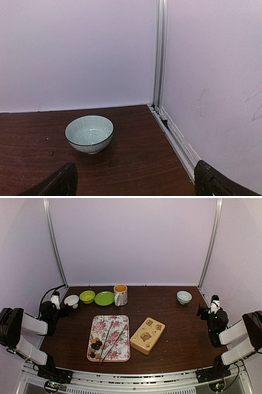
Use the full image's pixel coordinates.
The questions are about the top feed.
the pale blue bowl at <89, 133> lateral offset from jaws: 4.3 inches to the left.
